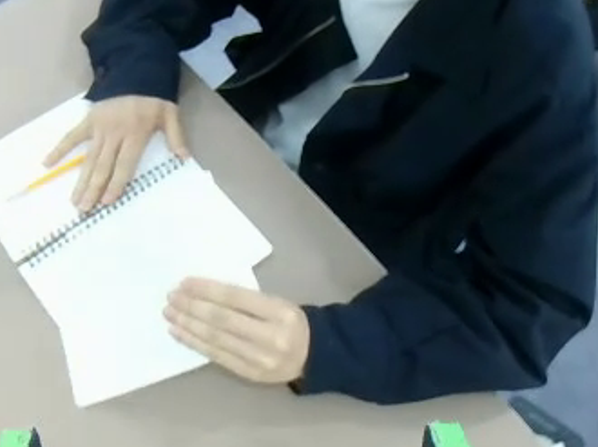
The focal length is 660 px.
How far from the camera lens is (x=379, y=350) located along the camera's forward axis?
0.55 metres

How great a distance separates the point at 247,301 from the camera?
537 millimetres

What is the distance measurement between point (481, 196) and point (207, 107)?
1.015 ft

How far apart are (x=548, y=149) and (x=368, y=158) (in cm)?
19.6

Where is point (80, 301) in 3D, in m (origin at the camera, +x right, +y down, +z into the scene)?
(-0.206, 0.071, 0.596)

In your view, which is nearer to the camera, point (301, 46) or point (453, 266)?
point (453, 266)

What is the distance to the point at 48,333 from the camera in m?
0.58

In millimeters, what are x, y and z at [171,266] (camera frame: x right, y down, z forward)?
(-122, 41, 621)

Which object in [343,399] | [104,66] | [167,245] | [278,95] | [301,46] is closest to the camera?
[343,399]

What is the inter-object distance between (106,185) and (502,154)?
37.1 cm

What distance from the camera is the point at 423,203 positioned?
2.194 feet

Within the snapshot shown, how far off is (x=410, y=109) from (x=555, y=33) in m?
0.16

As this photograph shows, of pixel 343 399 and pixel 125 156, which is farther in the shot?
pixel 125 156

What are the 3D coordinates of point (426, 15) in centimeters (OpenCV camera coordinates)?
(11.2, -18.6, 55.9)

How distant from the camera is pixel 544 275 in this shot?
54.8 centimetres

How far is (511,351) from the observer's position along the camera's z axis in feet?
1.83

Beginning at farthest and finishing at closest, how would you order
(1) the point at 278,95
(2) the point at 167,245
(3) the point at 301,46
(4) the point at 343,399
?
(1) the point at 278,95 > (3) the point at 301,46 > (2) the point at 167,245 > (4) the point at 343,399

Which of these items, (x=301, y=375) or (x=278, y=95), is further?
(x=278, y=95)

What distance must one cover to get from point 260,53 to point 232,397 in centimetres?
43.9

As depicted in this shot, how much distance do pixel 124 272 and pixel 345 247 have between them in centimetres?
21.7

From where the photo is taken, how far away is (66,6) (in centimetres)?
75.9

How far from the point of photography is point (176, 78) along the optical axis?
69.3cm

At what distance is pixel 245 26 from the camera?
186.1 centimetres
